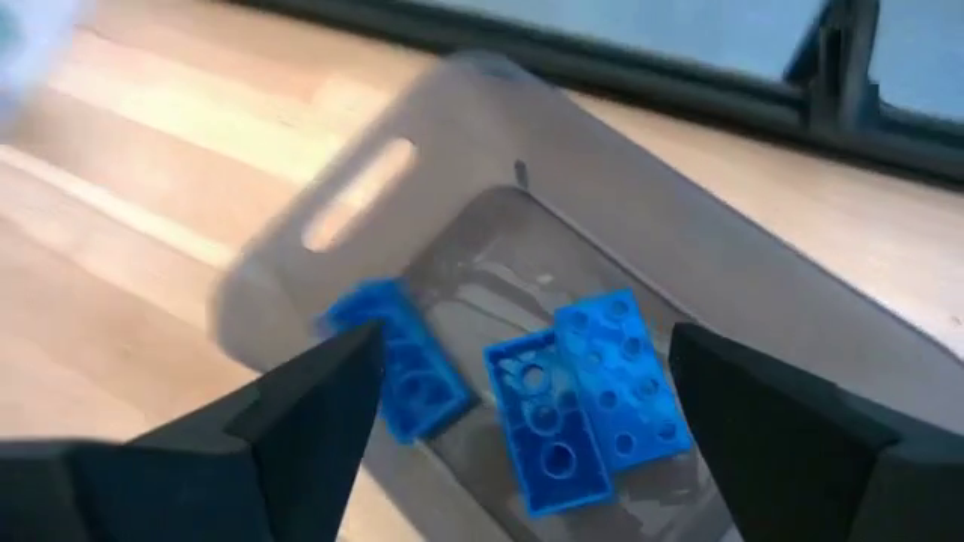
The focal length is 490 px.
Aim at the blue block located at x=561, y=467 image vertical direction = down
fingertip plane to the blue block located at x=561, y=467 = 3.3 centimetres
sideways offset of the blue block located at x=561, y=467 from fingertips = 1.7 centimetres right
